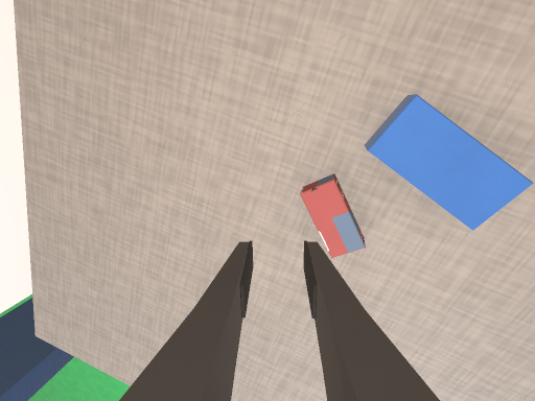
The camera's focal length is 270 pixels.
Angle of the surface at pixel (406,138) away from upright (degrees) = 90
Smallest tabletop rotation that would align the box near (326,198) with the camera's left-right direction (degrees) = 62
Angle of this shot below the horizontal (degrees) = 66
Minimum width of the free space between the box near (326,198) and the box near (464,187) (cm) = 3.4
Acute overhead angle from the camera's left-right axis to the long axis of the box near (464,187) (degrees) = 35
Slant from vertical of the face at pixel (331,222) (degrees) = 90
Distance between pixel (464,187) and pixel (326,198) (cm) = 9.7
